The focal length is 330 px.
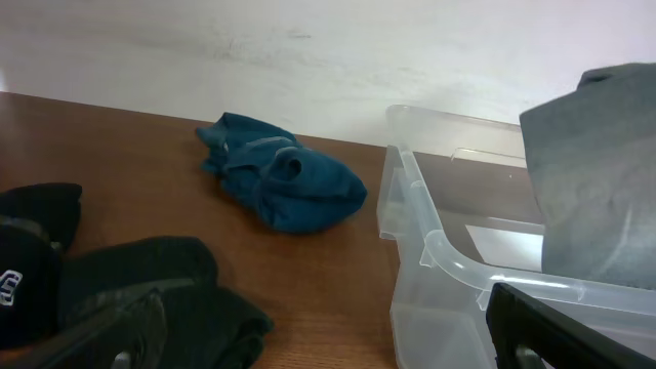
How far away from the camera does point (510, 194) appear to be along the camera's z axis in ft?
1.455

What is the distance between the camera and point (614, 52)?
1.810ft

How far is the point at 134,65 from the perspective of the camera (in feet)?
1.874

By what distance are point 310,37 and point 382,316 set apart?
0.444 m

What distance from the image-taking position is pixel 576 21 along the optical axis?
528 millimetres

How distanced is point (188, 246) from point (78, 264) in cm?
8.1

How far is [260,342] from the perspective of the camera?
232 mm

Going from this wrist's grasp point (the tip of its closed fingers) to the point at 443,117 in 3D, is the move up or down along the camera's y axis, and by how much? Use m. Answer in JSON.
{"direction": "up", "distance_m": 0.113}

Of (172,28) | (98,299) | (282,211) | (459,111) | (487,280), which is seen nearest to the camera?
(487,280)

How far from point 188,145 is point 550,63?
2.035ft

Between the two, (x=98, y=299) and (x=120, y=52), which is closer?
(x=98, y=299)

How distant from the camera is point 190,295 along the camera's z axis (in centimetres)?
24.2

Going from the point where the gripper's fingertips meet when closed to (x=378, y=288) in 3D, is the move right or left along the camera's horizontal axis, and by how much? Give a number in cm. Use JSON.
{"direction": "right", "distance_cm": 5.0}

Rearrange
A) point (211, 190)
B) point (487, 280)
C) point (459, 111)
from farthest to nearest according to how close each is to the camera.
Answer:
1. point (459, 111)
2. point (211, 190)
3. point (487, 280)

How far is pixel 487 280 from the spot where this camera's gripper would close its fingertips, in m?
0.107

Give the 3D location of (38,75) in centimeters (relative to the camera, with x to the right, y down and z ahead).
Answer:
(-51.6, -19.5, 58.3)

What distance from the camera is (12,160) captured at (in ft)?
1.393

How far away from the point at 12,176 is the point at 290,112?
396 mm

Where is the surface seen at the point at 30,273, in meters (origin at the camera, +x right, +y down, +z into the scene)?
(-0.209, 0.061, 0.230)

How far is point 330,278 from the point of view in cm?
33.3

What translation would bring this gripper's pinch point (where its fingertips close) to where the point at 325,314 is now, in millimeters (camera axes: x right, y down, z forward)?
(-3, 81, 201)

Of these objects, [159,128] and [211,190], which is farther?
[159,128]

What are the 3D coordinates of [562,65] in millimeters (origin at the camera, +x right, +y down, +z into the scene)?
(397, -205, 562)

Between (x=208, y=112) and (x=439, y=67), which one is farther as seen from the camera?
(x=208, y=112)

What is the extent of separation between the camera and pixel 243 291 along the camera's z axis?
11.94 inches

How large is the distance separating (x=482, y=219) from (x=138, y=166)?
477 millimetres

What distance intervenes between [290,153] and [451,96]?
363mm
